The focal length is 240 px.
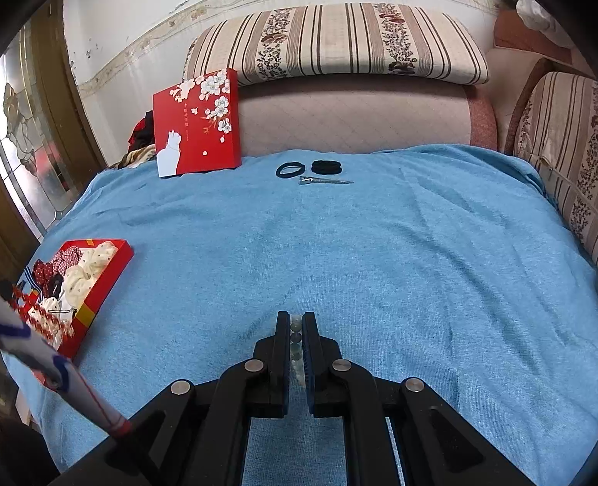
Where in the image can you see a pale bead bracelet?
(295, 338)

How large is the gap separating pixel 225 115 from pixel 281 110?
0.133 metres

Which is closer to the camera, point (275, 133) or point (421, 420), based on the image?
point (421, 420)

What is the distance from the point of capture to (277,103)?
484 millimetres

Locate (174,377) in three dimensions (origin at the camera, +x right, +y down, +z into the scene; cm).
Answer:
(-11.3, 12.1, 16.8)

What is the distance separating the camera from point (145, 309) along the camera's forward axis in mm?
230

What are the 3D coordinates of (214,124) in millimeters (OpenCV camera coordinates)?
(-179, -259, 444)

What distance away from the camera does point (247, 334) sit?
20.0cm

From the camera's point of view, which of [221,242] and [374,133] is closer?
[221,242]

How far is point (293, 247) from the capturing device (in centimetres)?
27.2

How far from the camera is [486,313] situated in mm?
166

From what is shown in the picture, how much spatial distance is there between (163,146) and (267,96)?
28.1 cm

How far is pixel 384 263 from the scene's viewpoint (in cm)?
23.8

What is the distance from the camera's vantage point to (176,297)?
0.238 metres

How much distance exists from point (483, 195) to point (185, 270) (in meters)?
0.456

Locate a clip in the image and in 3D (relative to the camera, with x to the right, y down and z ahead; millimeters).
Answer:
(325, 180), at (42, -101, 370)

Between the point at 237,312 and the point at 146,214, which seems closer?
the point at 237,312

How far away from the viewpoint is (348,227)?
28.7 centimetres

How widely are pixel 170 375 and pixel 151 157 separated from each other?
0.699m
